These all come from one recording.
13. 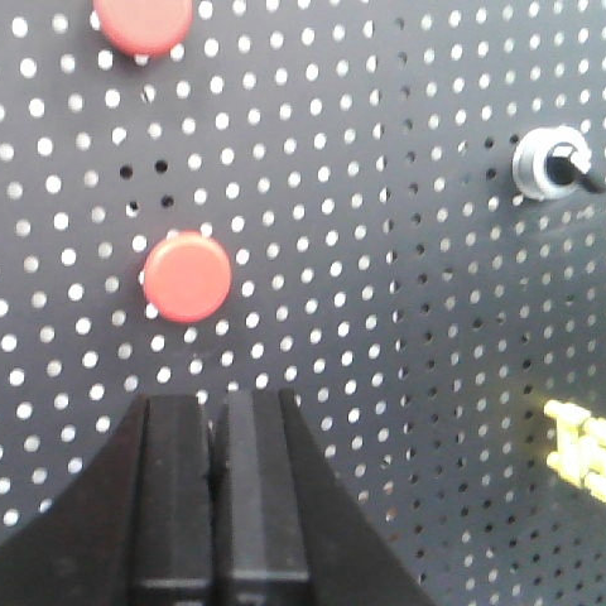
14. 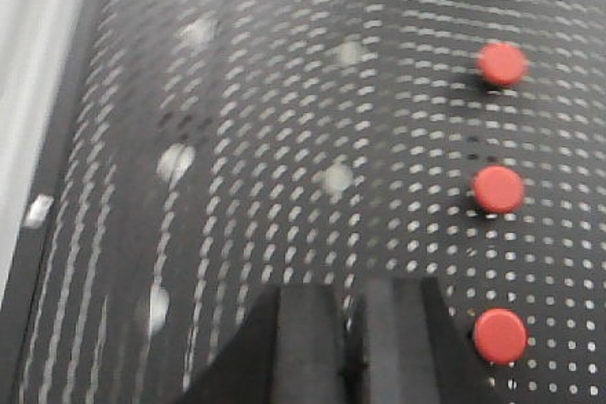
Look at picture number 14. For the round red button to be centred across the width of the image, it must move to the left.
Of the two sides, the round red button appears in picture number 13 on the left.
